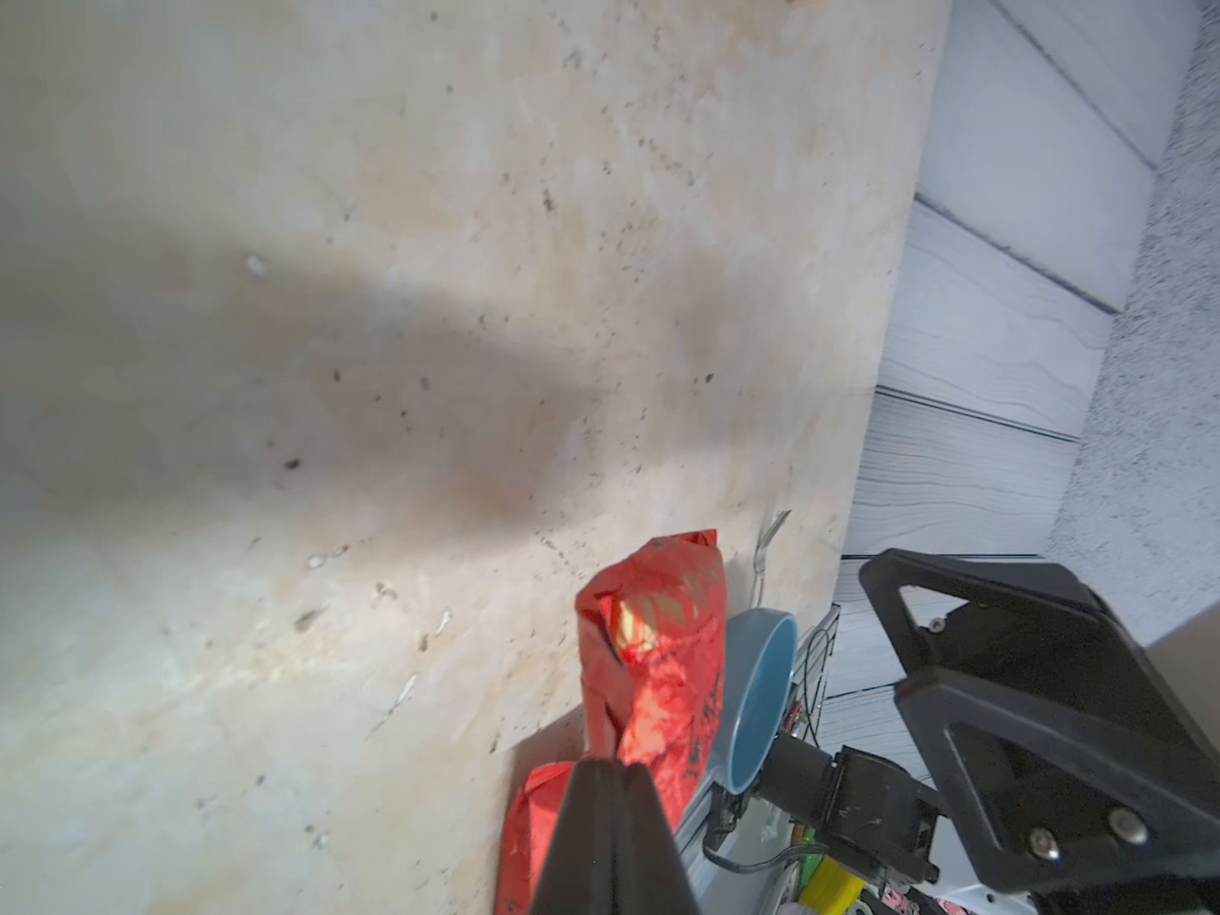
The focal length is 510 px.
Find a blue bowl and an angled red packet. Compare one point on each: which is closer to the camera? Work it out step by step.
Blue bowl: pixel (762, 634), depth ~ 32.3 cm
Angled red packet: pixel (650, 608), depth ~ 10.1 cm
Depths: 10.1 < 32.3
Closer: angled red packet
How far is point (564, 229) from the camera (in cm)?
17.0
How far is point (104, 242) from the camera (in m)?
0.09
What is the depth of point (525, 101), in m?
0.15
